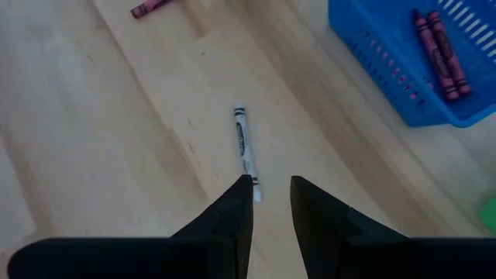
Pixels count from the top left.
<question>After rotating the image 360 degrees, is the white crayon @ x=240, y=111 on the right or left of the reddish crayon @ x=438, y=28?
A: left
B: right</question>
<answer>A</answer>
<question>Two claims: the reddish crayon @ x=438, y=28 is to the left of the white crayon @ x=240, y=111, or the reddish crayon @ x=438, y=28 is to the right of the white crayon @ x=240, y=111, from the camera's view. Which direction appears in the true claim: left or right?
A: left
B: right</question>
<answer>B</answer>
